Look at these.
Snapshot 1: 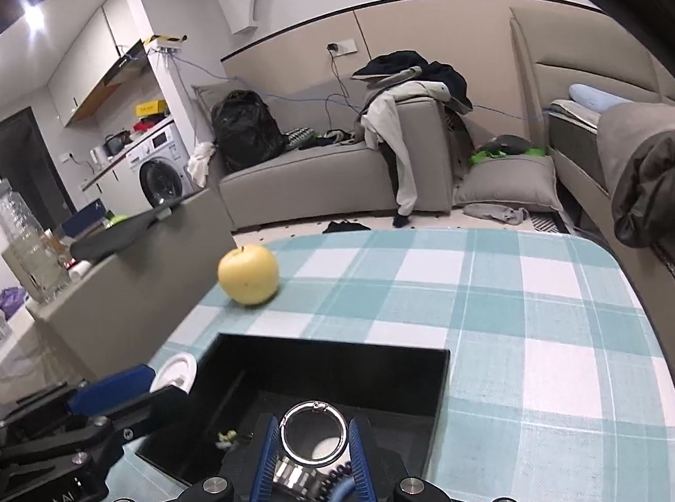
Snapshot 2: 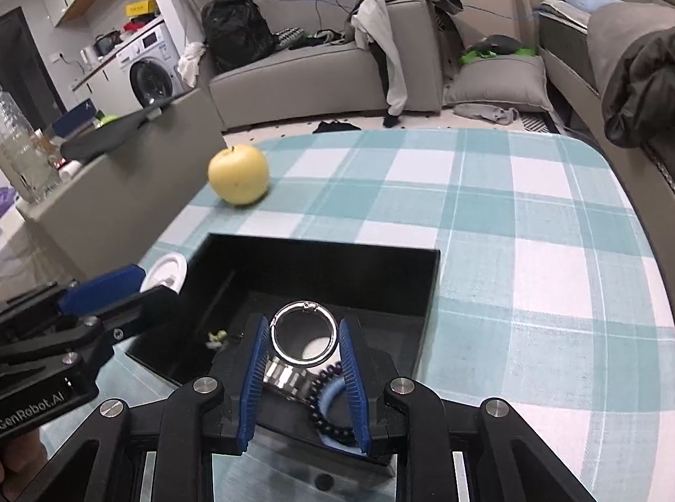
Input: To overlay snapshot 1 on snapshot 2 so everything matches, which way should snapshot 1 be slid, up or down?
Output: up
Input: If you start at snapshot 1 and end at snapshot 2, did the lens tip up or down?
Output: down
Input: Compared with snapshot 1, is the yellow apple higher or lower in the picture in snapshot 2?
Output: higher
